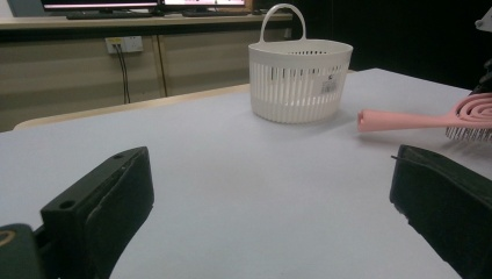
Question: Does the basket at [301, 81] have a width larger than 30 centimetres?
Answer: no

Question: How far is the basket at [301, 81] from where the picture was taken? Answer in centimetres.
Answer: 33.3 centimetres

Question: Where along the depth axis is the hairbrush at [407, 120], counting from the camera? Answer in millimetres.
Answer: 305 millimetres

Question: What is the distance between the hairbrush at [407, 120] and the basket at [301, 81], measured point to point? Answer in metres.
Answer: 0.138 metres

